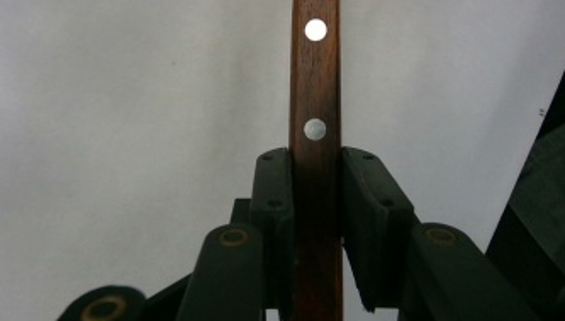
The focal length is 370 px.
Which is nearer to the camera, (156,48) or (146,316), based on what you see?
(146,316)

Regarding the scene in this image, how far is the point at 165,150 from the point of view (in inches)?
5.38

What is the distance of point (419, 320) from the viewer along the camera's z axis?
64mm

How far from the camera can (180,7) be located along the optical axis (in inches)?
5.43

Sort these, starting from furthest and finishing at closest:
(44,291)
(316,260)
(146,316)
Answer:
1. (44,291)
2. (316,260)
3. (146,316)

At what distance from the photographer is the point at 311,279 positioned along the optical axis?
0.09 metres

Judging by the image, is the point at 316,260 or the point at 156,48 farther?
the point at 156,48

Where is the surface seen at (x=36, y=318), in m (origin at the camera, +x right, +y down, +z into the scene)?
(-0.088, 0.056, 0.132)

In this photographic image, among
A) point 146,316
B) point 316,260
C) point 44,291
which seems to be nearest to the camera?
point 146,316

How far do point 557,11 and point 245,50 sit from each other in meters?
0.13

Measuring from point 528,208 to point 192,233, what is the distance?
7.79 inches

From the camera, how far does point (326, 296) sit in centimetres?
8.7

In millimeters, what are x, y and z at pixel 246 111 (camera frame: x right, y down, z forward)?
(-14, -19, 140)

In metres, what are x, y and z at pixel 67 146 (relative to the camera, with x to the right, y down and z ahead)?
(-0.079, -0.005, 0.134)

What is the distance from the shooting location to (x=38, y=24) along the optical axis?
13.4 centimetres

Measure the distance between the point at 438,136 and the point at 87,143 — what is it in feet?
0.44

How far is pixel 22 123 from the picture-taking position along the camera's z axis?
5.22 inches

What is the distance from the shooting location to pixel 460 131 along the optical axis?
0.484 ft

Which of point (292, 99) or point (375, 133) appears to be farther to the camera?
point (375, 133)

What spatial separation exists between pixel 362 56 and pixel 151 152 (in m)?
0.09

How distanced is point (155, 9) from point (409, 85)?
0.10 m

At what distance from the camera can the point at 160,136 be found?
0.448 ft

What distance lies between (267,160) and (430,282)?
0.158 feet
